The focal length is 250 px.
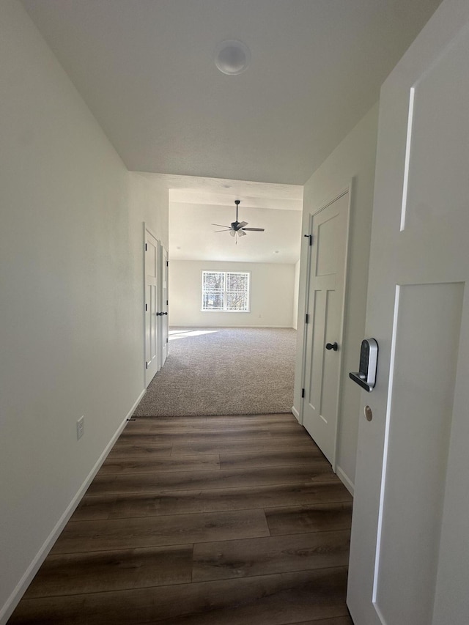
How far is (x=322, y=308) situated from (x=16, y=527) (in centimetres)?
212

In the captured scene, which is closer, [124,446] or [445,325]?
[445,325]

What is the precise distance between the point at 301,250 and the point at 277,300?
23.4 feet

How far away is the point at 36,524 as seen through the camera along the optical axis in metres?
1.11

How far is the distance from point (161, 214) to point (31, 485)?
3.48 meters

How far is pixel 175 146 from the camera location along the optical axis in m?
1.84

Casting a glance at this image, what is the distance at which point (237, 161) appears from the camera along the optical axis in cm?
201

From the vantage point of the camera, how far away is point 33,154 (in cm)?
105

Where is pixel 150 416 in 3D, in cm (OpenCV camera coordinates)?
(-85, 105, 251)

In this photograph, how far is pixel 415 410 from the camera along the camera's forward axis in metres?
0.67

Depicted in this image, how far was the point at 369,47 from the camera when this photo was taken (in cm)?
109

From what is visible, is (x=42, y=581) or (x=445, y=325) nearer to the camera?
(x=445, y=325)

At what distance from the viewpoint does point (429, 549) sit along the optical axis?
2.00ft

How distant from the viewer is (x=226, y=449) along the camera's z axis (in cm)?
202

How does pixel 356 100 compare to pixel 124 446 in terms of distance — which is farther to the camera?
pixel 124 446

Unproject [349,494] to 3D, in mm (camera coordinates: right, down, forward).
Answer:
(740, 1170, 1593)

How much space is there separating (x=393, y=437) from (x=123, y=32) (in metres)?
1.85

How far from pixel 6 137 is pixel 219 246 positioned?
716 centimetres

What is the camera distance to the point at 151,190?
10.1 feet

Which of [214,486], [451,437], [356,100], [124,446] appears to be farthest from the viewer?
[124,446]

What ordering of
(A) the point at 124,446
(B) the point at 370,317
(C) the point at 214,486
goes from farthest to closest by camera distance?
(A) the point at 124,446, (C) the point at 214,486, (B) the point at 370,317

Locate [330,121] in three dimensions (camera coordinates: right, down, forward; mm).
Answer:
(590, -1181, 1533)

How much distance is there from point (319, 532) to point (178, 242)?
24.7 ft
